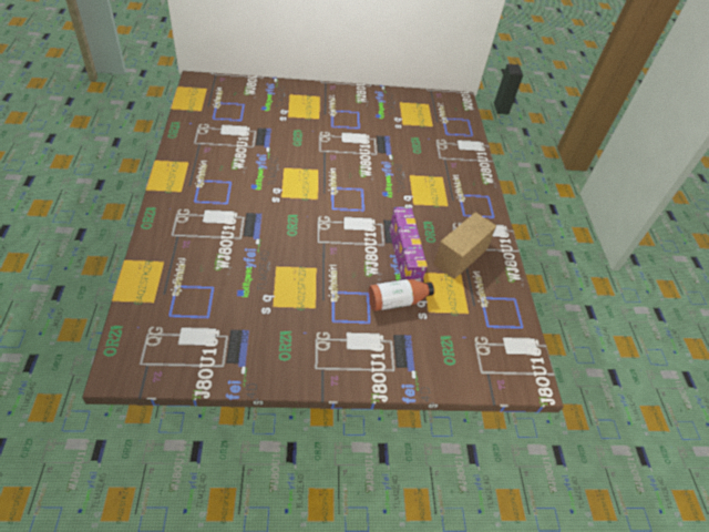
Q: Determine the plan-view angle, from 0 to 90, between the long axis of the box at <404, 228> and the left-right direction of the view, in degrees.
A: About 83°.
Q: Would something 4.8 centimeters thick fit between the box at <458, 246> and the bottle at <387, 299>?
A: Yes.
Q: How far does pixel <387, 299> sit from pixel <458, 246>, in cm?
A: About 20.3 centimeters.
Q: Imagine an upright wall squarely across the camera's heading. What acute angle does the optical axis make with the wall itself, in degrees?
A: About 40°.
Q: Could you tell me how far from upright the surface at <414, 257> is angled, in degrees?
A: About 90°.
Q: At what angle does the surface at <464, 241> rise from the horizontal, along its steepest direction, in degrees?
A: About 0°.
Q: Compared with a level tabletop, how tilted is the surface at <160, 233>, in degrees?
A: About 0°.
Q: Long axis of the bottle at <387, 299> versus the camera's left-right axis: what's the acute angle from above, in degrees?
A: About 15°.
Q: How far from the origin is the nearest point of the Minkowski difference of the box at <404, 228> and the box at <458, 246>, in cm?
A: About 4.3 centimeters.
